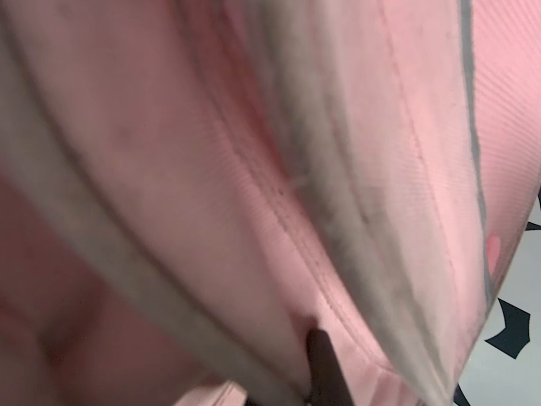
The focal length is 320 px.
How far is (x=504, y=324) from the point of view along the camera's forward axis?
666mm

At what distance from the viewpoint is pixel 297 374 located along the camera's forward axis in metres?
0.083

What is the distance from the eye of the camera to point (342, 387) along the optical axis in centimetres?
7.4

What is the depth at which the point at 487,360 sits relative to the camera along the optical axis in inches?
27.40

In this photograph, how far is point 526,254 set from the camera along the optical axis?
0.627 metres

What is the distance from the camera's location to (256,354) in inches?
3.38
